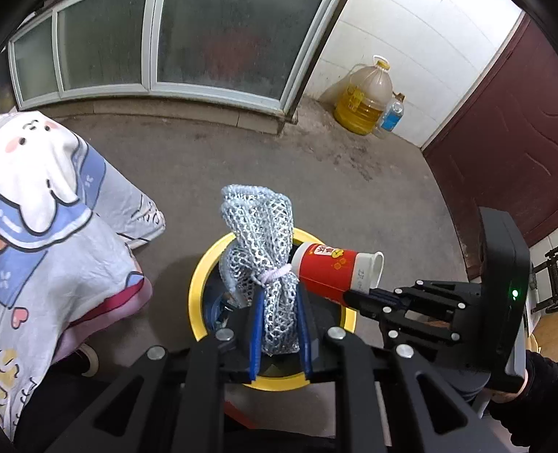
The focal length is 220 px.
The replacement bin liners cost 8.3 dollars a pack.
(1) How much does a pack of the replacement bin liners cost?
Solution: A pack costs 8.3 dollars.
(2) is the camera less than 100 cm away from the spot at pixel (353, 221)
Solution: yes
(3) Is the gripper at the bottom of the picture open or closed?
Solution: It looks closed around the thing between its fingers.
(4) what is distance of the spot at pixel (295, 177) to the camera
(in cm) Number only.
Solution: 86.8
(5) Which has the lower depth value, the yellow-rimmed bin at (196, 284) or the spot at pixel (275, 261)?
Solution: spot at pixel (275, 261)
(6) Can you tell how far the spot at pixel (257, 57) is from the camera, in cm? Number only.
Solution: 66.4
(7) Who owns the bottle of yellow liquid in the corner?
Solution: Can't tell from the photo.
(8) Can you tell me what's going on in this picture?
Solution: Black grippers hold a patterned, tied-up bundle and a red cylindrical item above a yellow-rimmed bin on a grey floor, with a cartoon-print cloth on the left and bottles in the far corner.
